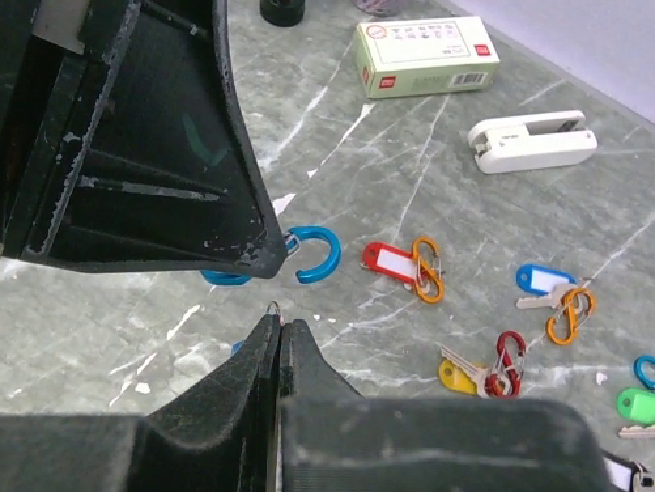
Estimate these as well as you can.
How far off is the spot at x=311, y=370 from whoever took this picture?
1) 21.6 centimeters
2) 10.0 centimeters
2)
From this vantage point, how far off is the spot at x=246, y=17?
1) 89.3 centimeters
2) 46.6 centimeters
2)
What's the depth to the spot at x=250, y=229?
1) 5.4 centimeters
2) 26.9 centimeters
3) 15.8 centimeters
4) 9.3 centimeters
3)
Of the spot at x=570, y=183 and the spot at x=211, y=119, is the latter farther from the camera?
1) No
2) Yes
1)
Depth-wise, which is further back, the spot at x=123, y=90 or the spot at x=543, y=172?
1) the spot at x=123, y=90
2) the spot at x=543, y=172
2)
How far would I have to move to get from the spot at x=246, y=17 to the spot at x=543, y=172 in a straight line?
1) 62.1 centimeters
2) 29.4 centimeters
3) 131.3 centimeters
4) 13.9 centimeters
2)
